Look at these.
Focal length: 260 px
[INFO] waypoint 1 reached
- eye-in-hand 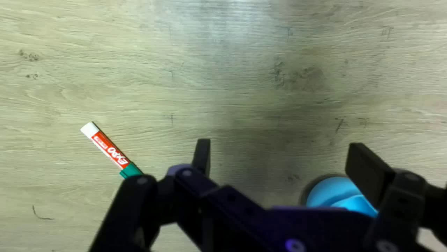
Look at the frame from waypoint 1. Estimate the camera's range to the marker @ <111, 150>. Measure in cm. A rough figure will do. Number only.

38

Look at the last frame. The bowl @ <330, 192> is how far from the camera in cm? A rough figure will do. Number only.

36

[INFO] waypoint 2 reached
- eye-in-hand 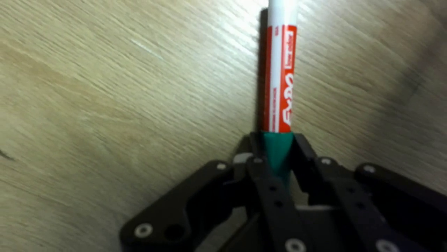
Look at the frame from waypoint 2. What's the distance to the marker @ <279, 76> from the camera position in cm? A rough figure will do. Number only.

16

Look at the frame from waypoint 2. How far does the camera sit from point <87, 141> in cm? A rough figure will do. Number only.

17

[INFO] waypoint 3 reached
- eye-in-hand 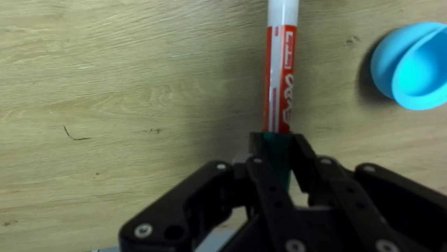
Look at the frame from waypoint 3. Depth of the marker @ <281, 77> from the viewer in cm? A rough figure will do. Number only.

16

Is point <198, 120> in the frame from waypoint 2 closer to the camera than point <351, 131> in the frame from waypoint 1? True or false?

True

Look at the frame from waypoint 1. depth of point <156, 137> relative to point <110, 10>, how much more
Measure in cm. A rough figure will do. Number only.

6

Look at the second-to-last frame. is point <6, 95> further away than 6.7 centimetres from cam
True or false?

True

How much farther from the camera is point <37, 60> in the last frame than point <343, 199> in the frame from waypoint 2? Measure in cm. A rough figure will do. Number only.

23

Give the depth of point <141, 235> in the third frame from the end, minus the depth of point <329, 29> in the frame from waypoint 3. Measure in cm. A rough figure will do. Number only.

-25

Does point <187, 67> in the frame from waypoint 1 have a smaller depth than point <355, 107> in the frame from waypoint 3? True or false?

True

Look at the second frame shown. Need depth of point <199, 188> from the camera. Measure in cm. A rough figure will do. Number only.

10

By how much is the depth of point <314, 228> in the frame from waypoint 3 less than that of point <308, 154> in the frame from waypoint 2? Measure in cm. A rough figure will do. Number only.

5

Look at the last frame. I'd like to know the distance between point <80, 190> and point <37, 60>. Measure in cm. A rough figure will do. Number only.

22

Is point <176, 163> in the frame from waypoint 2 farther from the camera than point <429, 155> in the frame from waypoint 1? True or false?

False

